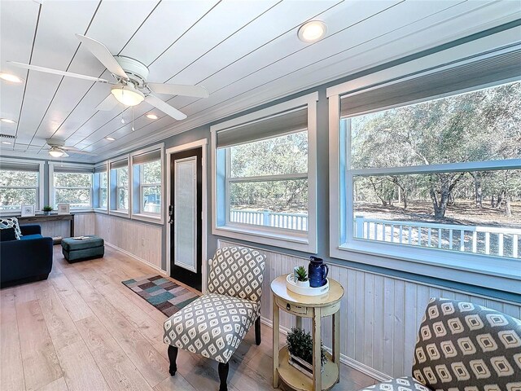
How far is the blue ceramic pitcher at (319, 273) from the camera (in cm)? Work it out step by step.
Edges: (315, 256), (315, 287)
Actual size: about 21.4 cm
Apparent size = 287 - 256 = 31 px
Focal length: about 220 px
Distance = focal length * actual size / apparent size = 220 * 21.4 / 31 = 151.9 cm
